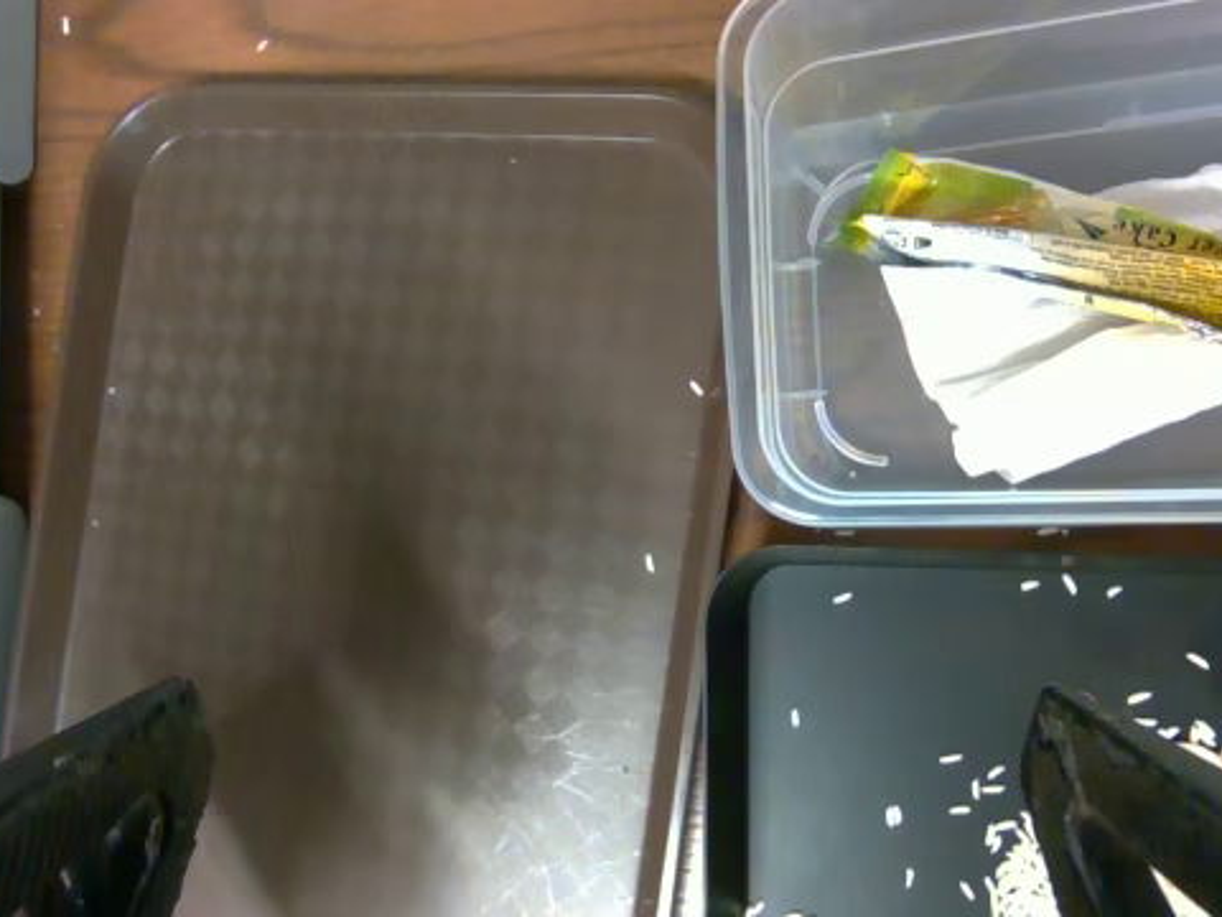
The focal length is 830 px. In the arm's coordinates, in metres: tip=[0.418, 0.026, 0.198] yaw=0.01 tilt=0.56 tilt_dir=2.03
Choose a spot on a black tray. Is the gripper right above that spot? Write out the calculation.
Black tray: at (910, 671)
Going straight down, the gripper lands at: (761, 597)
Gap right in the picture ~ 0.050 m
Gap up in the picture ~ -0.022 m
Picture right, in the arm's axes = (cos(yaw), sin(yaw)) = (cos(0.01), sin(0.01)) = (1.000, 0.010)
Picture up, in the arm's axes = (-sin(yaw), cos(yaw)) = (-0.010, 1.000)
Move = gap right * picture right + gap up * picture up = 0.050 * (1.000, 0.010) + (-0.022) * (-0.010, 1.000) = (0.050, -0.021) m
New position = tip + move = (0.418, 0.026) + (0.050, -0.021) = (0.468, 0.005) m
Distance to move = sqrt(0.050**2 + (-0.021)**2) = 0.054 m
Lined up (within 0.02 m)? 0.054 >= 0.02, so no
